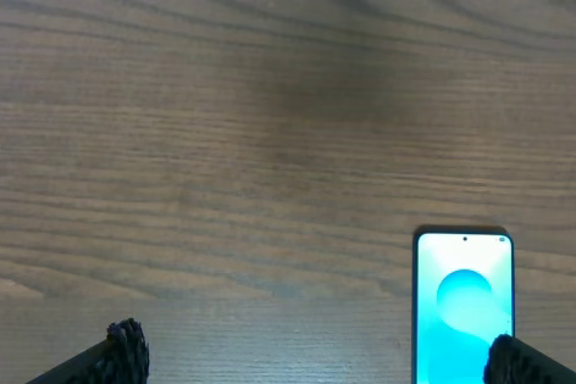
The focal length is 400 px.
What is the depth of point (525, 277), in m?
0.302
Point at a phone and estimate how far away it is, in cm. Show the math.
Pixel: (464, 255)
Opposite edges: (413, 332), (512, 333)
Apparent span = √((512 − 413)² + (333 − 332)²) = 99 px
True span ≈ 7.3 cm
Distance = focal length × true span ÷ apparent span = 400 × 7.3 ÷ 99 = 29.5 cm
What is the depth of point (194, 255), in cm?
28.7
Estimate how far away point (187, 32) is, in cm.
30.1
